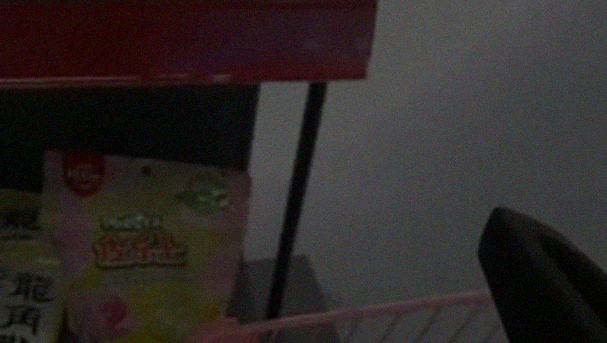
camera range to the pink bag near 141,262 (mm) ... 639
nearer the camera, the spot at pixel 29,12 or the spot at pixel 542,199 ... spot at pixel 29,12
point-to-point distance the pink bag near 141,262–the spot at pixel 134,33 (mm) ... 297
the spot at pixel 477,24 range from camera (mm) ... 2225
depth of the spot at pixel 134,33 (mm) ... 386
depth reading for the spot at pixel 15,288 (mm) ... 709
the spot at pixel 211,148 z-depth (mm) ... 846
